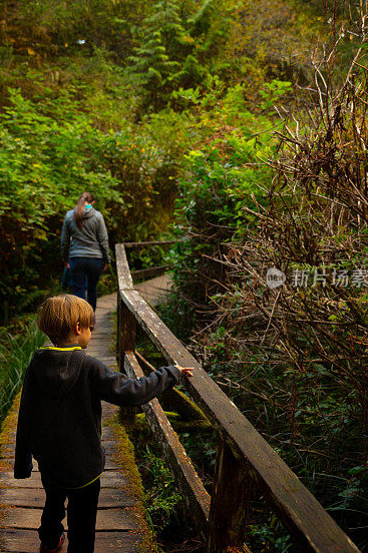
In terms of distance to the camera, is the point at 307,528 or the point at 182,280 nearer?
the point at 307,528

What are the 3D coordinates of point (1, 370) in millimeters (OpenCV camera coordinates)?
(-2384, 1222, 5453)

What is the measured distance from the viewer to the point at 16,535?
2.64m

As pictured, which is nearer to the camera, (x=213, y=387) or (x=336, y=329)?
(x=213, y=387)

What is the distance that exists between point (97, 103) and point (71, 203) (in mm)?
5543

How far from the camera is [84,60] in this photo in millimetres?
13603

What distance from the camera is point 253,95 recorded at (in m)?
14.6

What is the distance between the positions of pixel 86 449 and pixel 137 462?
2.35 meters

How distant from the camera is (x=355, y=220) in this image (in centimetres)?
325

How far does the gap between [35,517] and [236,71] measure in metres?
16.4

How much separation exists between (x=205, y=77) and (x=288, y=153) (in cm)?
1380

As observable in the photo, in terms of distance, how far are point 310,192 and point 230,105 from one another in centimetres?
788

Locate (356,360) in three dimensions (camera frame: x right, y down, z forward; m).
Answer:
(1.14, 0.55, 2.92)

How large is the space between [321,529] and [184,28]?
703 inches

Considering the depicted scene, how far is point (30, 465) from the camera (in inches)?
91.1

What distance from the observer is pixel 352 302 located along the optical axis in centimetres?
279

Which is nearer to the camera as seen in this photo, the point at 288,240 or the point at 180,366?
the point at 180,366

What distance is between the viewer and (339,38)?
108 inches

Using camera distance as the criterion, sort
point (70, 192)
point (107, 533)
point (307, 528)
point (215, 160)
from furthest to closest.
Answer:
point (70, 192), point (215, 160), point (107, 533), point (307, 528)

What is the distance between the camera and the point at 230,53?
16192mm

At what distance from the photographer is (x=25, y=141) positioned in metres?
8.16

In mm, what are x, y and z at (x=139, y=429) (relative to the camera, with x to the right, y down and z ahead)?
(-436, 1492, 4165)

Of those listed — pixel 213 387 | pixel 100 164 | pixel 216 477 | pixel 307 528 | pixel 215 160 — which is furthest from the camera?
pixel 100 164
